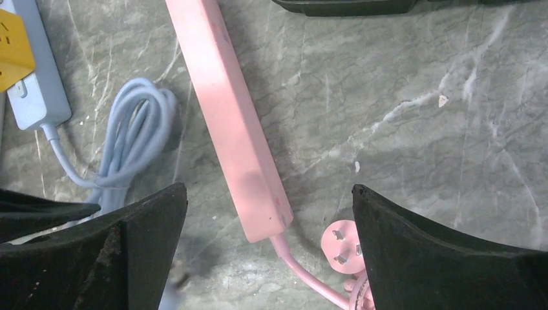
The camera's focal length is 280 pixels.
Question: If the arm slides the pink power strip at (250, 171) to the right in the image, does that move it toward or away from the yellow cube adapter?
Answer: away from

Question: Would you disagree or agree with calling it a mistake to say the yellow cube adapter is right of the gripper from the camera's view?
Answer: agree

